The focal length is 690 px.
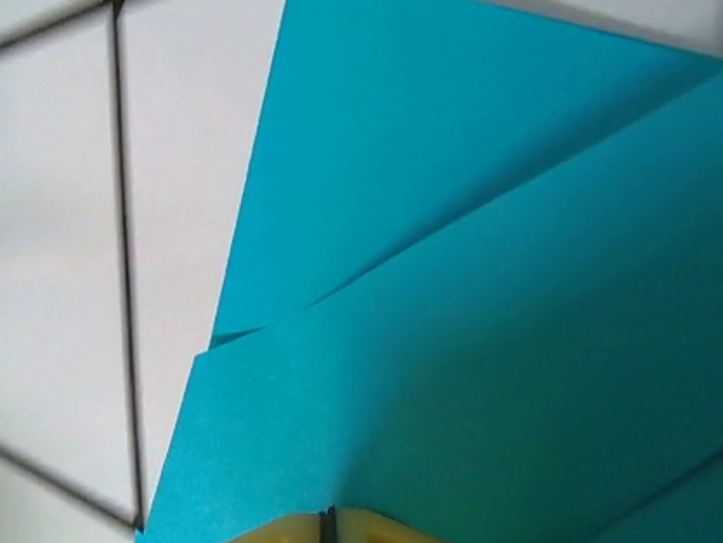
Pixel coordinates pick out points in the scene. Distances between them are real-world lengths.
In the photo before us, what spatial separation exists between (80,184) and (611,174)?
106mm

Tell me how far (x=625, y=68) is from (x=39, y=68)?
0.398ft

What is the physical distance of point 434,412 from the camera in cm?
7.9

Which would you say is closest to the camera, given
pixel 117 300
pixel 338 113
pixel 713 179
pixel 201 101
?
pixel 713 179

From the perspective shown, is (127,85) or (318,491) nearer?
(318,491)

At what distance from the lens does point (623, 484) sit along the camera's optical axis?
0.066m

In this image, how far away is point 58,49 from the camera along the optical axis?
135 mm

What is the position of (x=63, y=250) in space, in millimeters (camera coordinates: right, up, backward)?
(-63, 4, -141)

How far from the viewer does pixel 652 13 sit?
6.5 cm

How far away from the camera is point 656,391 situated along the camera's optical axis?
0.208ft

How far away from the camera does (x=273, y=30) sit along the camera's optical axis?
96 millimetres

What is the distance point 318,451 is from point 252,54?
0.187 ft

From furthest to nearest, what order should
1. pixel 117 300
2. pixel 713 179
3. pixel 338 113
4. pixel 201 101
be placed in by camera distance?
pixel 117 300 > pixel 201 101 > pixel 338 113 > pixel 713 179

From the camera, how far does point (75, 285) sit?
13.8 cm

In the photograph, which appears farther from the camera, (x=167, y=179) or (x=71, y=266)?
(x=71, y=266)

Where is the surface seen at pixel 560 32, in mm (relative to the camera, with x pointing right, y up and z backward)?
(19, 23, -69)

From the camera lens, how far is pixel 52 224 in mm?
143

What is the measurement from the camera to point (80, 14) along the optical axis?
128mm

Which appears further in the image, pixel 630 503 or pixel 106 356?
pixel 106 356

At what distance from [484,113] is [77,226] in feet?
0.310

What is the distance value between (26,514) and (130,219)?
0.093 m

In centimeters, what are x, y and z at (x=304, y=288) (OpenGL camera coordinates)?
(-0.8, -0.2, -9.2)

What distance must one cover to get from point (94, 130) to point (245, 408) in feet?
0.210
